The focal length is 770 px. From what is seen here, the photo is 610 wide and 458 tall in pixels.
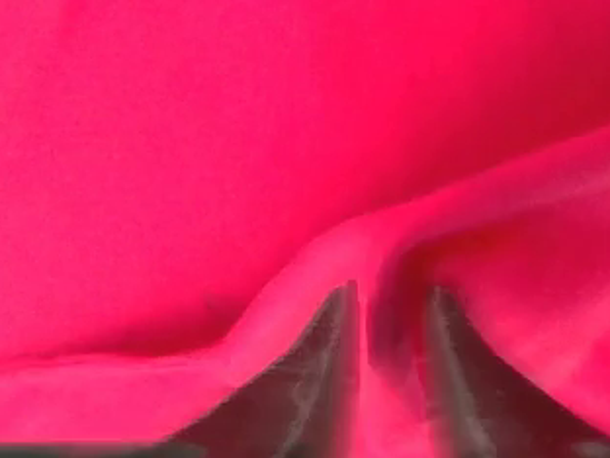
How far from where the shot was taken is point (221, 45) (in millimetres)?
262

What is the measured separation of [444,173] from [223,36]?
0.287 feet

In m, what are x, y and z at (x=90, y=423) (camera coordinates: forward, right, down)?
(0.344, -0.091, 0.083)

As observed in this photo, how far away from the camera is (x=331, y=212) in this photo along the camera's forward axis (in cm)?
26.7

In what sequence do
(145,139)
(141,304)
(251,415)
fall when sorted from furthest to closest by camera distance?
(141,304), (145,139), (251,415)

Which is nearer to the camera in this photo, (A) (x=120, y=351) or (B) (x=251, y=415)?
(B) (x=251, y=415)

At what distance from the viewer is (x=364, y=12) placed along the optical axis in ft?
0.777

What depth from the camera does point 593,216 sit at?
0.180m

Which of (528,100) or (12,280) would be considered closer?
(528,100)

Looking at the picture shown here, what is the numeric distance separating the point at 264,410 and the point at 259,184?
0.188 m

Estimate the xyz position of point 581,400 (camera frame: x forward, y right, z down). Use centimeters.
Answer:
(22.4, 8.4, 5.2)

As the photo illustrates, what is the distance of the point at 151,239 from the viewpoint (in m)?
0.304

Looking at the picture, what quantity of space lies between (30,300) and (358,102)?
0.589 feet

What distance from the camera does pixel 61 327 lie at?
34.2 centimetres

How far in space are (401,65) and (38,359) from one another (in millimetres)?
217

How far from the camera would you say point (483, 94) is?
23.2 centimetres

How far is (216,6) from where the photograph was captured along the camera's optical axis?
10.15 inches

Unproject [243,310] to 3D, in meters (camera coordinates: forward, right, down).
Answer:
(0.297, -0.022, 0.031)

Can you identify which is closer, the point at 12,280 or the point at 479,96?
the point at 479,96

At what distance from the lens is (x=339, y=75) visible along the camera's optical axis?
24.8 cm

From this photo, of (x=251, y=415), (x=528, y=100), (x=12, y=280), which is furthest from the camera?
(x=12, y=280)

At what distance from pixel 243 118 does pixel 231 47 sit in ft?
0.079

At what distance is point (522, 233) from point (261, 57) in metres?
0.118
